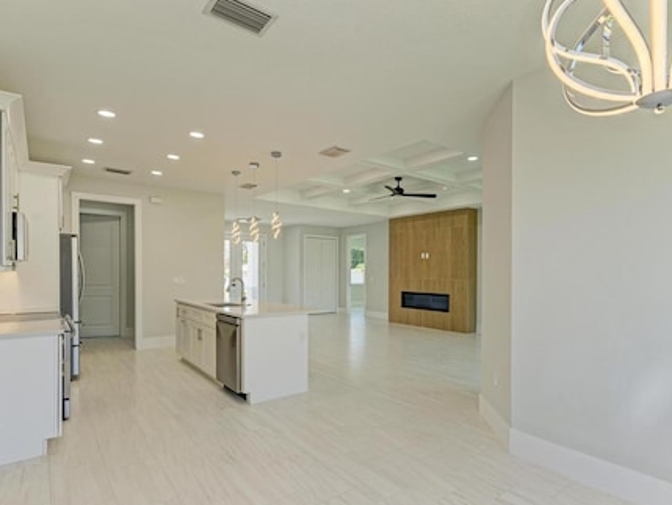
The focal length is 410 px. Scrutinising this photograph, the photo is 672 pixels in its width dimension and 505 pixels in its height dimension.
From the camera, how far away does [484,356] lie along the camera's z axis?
362 cm

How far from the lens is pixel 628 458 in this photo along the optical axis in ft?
7.34

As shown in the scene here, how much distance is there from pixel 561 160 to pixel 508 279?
0.90 meters

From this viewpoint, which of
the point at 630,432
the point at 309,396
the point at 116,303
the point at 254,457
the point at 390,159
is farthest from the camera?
the point at 116,303

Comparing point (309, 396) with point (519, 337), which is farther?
point (309, 396)

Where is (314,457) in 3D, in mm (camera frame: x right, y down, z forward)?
(-150, 1415, 2756)

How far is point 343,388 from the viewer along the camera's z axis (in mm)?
4432

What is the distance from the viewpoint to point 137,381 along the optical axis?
4.62 meters

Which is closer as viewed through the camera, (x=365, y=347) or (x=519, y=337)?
(x=519, y=337)

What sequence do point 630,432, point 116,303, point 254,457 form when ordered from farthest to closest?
point 116,303, point 254,457, point 630,432

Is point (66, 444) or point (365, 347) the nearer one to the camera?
point (66, 444)

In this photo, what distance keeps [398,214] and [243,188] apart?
13.5ft

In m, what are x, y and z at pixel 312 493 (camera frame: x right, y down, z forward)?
(-0.13, 1.39, 2.30)

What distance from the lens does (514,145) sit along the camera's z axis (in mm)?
2951

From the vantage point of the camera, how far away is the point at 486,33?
2.45 m

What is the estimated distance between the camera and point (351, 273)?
12.3m

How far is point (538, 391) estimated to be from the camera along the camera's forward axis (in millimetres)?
2700

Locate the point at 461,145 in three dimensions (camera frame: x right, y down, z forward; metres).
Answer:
(1.35, -1.14, 4.43)

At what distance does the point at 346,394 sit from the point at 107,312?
5.58 meters

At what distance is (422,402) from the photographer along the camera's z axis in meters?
3.93

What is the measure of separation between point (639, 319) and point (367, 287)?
30.2 feet

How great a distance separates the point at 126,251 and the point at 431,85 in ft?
21.3

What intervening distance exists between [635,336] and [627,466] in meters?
0.74
